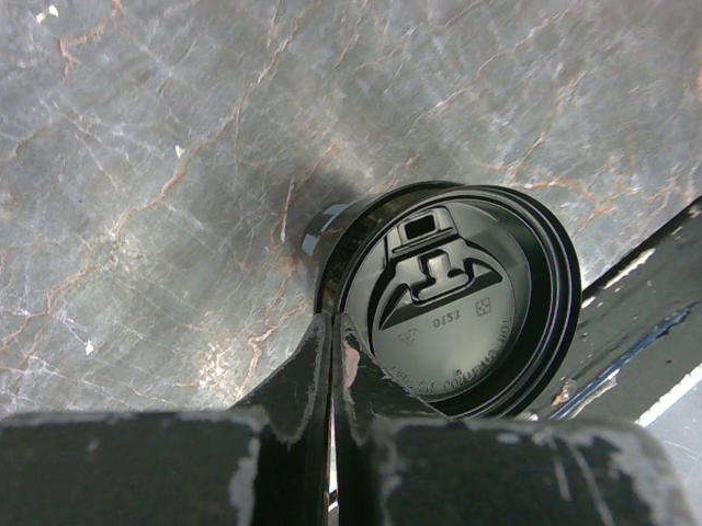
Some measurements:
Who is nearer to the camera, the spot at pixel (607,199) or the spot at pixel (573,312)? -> The spot at pixel (573,312).
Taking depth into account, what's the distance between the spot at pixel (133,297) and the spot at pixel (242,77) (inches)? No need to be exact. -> 5 in.
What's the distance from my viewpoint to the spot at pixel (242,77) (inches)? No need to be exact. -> 9 in.
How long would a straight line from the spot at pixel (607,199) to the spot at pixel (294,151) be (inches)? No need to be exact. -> 8 in.
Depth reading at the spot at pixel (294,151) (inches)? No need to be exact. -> 9 in.
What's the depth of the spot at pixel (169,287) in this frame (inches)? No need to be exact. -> 9 in.
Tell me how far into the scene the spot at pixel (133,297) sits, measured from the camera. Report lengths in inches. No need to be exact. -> 9 in.
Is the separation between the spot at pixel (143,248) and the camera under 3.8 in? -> No.
